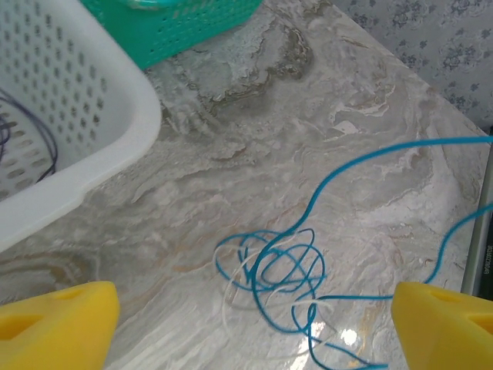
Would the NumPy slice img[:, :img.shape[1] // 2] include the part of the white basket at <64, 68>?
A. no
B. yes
B.
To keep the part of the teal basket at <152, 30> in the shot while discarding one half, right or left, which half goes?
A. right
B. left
A.
